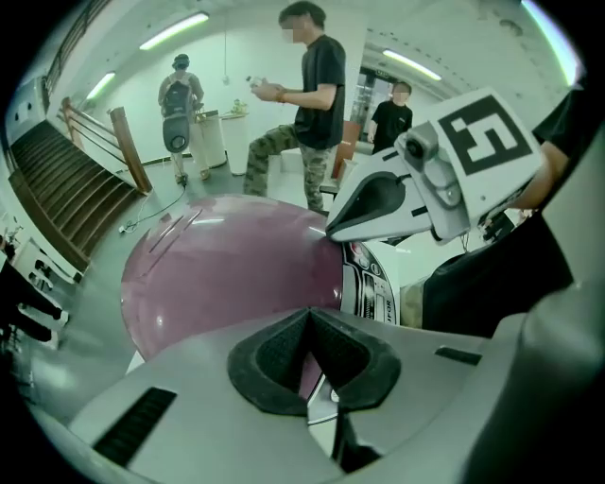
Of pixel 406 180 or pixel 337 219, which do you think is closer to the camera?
pixel 406 180

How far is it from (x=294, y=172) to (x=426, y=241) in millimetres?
2446

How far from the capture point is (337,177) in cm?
242.3

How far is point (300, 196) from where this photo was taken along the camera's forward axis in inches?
81.73

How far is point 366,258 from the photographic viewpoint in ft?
0.533

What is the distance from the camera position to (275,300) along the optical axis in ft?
0.367

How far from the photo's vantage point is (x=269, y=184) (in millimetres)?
1753

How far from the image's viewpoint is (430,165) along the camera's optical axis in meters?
0.085

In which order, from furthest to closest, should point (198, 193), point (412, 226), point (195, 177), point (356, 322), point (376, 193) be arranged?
point (195, 177) → point (198, 193) → point (376, 193) → point (412, 226) → point (356, 322)

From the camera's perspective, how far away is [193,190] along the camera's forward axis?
1.642 metres

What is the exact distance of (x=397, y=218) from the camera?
11.7 cm

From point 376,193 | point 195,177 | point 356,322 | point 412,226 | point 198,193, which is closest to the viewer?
point 356,322

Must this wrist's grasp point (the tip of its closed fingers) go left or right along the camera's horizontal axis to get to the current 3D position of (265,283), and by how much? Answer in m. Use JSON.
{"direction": "left", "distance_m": 0.043}

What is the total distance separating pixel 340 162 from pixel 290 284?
256.7 cm

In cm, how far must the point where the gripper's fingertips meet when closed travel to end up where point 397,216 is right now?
10.7

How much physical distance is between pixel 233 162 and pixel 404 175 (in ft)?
6.442

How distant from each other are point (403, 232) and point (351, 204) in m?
0.061

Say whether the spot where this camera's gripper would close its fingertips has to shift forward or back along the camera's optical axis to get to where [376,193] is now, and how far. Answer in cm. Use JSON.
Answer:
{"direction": "forward", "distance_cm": 3.6}

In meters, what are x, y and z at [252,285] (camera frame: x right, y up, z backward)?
(-0.045, -0.038, -0.114)

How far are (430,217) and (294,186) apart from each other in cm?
232.2

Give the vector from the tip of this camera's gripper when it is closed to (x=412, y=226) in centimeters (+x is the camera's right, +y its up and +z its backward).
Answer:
(8.7, 6.5, 0.1)

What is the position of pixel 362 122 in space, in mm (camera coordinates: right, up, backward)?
(1700, 3532, -3381)

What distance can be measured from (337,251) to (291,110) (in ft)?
8.288

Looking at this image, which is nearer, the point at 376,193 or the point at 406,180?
the point at 406,180

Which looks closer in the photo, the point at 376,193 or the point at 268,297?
the point at 268,297

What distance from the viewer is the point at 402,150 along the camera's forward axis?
109 mm

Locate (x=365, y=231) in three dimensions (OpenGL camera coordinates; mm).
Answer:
(60, 9, -136)
